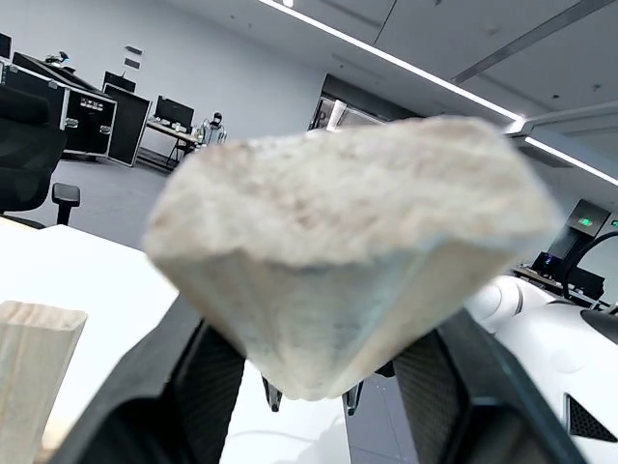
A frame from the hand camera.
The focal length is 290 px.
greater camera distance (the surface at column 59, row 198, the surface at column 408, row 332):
the surface at column 59, row 198
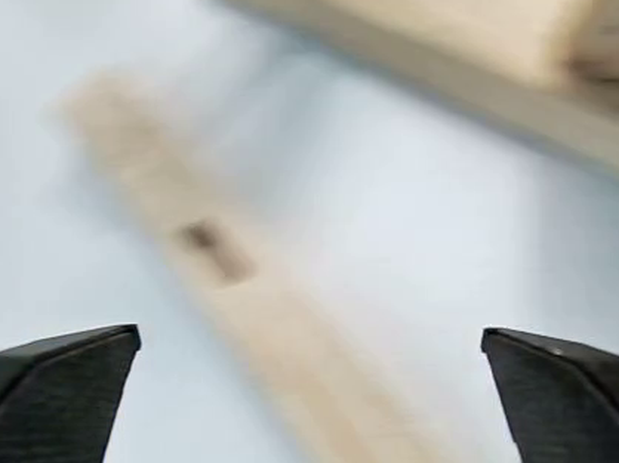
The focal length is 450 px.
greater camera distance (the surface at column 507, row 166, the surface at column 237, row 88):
the surface at column 237, row 88
